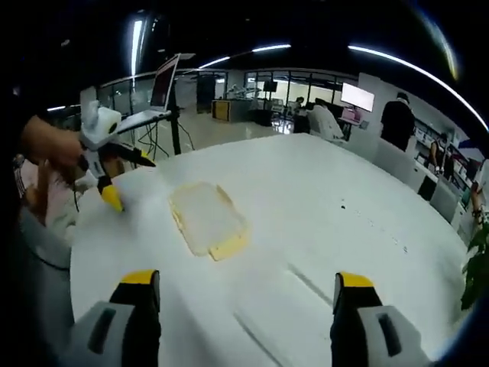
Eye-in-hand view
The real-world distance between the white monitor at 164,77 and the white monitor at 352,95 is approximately 105.4 inches.
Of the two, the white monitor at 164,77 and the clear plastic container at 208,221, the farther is the white monitor.
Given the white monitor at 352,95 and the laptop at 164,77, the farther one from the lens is the white monitor.
